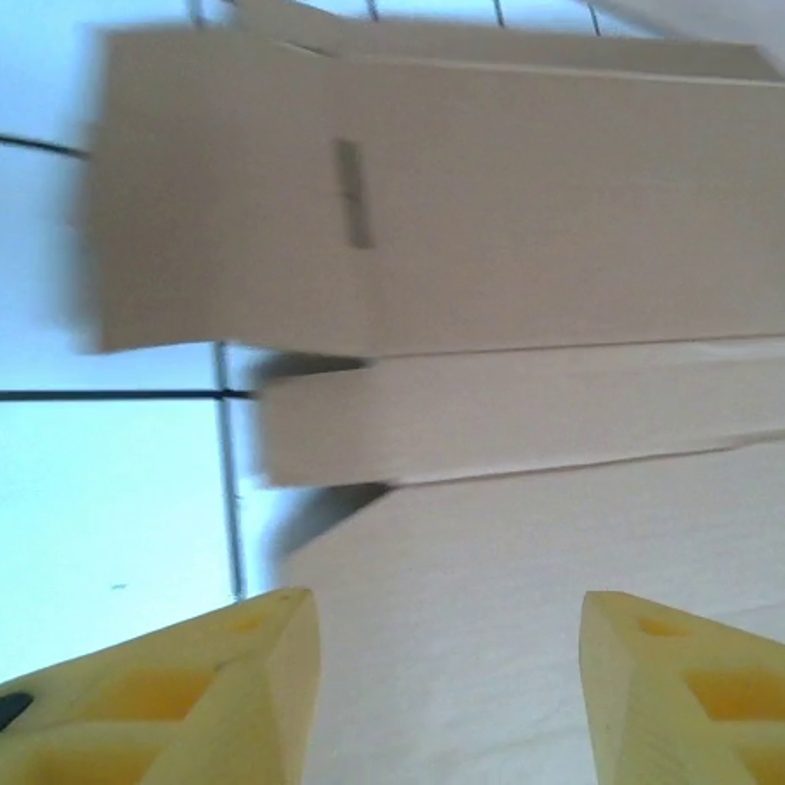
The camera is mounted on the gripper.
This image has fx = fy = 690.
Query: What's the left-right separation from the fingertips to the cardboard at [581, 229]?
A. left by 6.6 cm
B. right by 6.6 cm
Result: B
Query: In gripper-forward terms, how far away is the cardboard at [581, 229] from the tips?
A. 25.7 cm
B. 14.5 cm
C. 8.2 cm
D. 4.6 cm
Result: A
